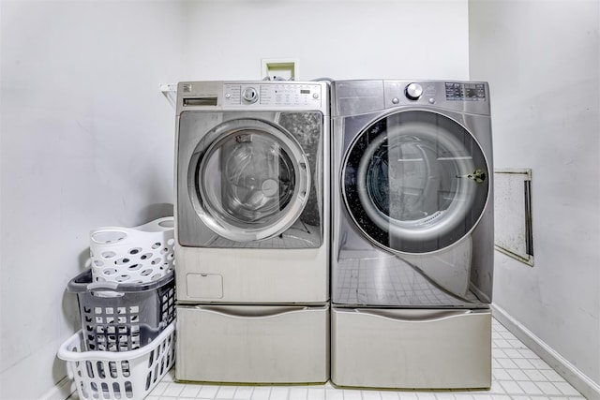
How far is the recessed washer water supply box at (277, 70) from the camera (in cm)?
212.7
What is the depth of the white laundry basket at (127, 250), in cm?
115.7
